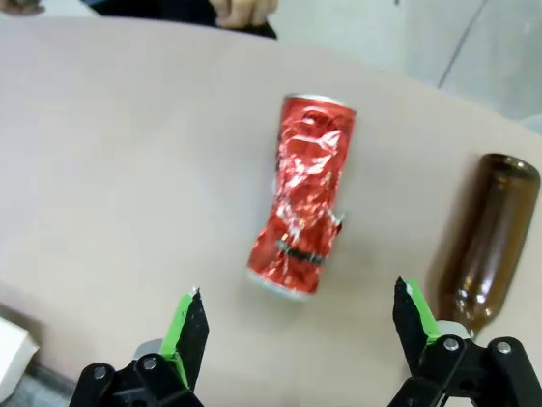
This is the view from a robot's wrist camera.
### Given the surface at (472, 278) and the surface at (433, 184), return the one farther from the camera.
The surface at (433, 184)

### Given the red can near (301, 208) and the surface at (444, 34), return the one closer to the camera.
The red can near (301, 208)

### distance from camera to the surface at (310, 259), in millimeters?
221 millimetres

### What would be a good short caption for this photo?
Robot grippers reaching over a cluttered tabletop

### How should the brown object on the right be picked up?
Gently but firmly, since it looks like glass

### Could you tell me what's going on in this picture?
Two black gripper arms with green inner pads reach over a pale, curved tabletop. A crushed red can lies in the middle and a brown glass bottle lies to the right, with part of a white object at the left edge. Someone's hand is partly visible beyond the table at the top.

